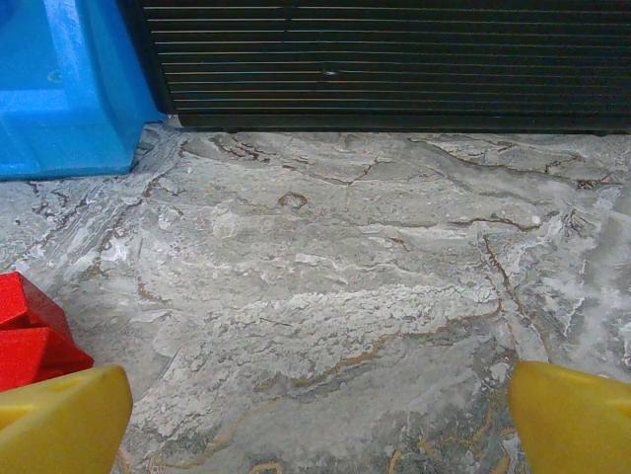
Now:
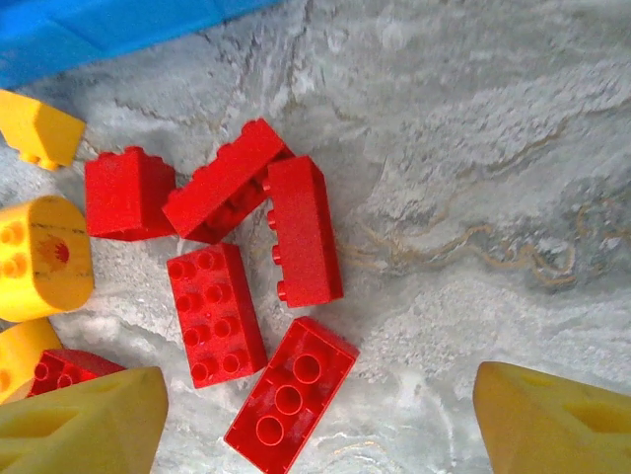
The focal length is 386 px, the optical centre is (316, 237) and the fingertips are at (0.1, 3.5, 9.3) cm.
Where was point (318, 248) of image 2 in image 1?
out of view
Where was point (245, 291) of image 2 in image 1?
out of view
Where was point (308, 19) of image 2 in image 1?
[147, 193]
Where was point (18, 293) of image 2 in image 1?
out of view
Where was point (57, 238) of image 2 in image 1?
out of view
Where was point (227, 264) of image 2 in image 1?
out of view
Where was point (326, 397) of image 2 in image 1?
out of view
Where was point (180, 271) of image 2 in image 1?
out of view
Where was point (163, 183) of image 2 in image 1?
out of view
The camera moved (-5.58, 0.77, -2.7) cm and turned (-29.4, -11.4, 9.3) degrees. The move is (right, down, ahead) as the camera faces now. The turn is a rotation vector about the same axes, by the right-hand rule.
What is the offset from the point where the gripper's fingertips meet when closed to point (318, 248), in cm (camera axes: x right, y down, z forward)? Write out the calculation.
Match in image 1: out of view, so can't triangulate
Depth by eye ≈ 16.2 cm
Right of the camera = (x - centre x) × depth / focal length = (318 - 316) × 16.2 / 386 = 0.1 cm
Down from the camera = (y - centre y) × depth / focal length = (248 - 237) × 16.2 / 386 = 0.5 cm
From the fingertips = (right, down, depth) - fingertips = (0.1, 0.5, 16.2) - (0.1, 3.5, 9.3) = (0.0, -3.0, 6.9) cm
Is that point where the fingertips would close? no
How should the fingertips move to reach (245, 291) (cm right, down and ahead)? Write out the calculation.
Match in image 1: out of view, so can't triangulate
Depth by eye ≈ 19.1 cm
Right of the camera = (x - centre x) × depth / focal length = (245 - 316) × 19.1 / 386 = -3.5 cm
Down from the camera = (y - centre y) × depth / focal length = (291 - 237) × 19.1 / 386 = 2.7 cm
From the fingertips = (right, down, depth) - fingertips = (-3.5, 2.7, 19.1) - (0.1, 3.5, 9.3) = (-3.6, -0.8, 9.8) cm
Is that point where the fingertips would close? no
